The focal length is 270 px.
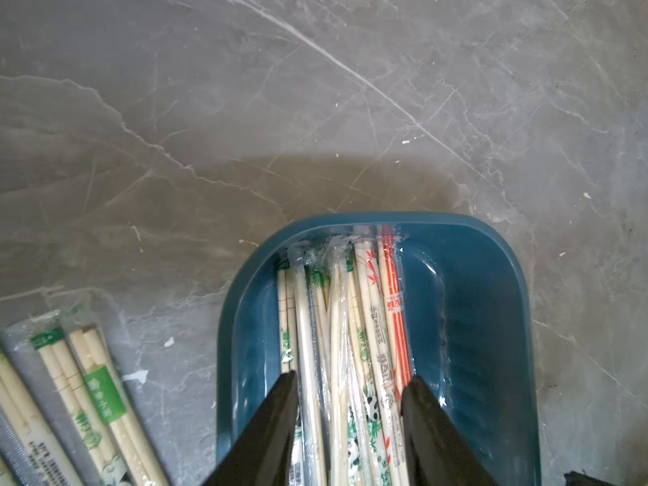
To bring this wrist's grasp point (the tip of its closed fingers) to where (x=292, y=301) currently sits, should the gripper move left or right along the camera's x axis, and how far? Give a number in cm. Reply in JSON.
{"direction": "left", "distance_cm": 2.6}

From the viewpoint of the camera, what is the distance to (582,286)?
24.3 centimetres

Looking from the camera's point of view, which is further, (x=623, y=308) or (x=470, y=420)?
(x=623, y=308)

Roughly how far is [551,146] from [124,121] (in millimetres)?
340

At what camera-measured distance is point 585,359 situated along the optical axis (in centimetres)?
24.1

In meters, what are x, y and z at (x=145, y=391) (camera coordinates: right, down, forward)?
(-0.099, 0.077, 0.162)

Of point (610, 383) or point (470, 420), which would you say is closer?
point (470, 420)

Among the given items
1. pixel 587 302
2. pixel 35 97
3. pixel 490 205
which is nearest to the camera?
pixel 35 97

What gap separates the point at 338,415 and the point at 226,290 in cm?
9.7

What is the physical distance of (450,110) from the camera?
215 millimetres

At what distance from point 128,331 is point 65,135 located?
0.10 metres

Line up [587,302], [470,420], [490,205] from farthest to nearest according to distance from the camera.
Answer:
[587,302], [490,205], [470,420]

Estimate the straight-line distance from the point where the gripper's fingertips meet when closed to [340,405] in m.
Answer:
0.08

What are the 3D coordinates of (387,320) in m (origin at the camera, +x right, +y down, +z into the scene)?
(0.043, 0.048, 0.178)

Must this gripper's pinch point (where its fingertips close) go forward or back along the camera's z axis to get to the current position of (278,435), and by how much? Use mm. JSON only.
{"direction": "back", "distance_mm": 22}

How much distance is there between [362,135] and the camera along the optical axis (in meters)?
0.20

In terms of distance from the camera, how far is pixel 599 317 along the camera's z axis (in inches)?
9.73

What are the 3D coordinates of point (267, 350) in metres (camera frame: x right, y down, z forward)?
(-0.034, 0.062, 0.172)

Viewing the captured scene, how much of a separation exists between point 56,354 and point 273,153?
153 millimetres

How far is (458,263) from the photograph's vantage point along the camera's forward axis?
0.18m

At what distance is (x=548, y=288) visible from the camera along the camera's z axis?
9.17 inches

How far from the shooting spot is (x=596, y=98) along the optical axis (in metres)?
0.26

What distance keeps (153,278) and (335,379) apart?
0.12 meters

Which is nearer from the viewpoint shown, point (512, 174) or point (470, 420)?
point (470, 420)

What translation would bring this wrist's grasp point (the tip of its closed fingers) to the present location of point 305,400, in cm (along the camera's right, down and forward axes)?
(-1.8, 3.8, 6.6)

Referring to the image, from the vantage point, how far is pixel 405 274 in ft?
0.64

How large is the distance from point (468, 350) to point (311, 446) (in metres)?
0.12
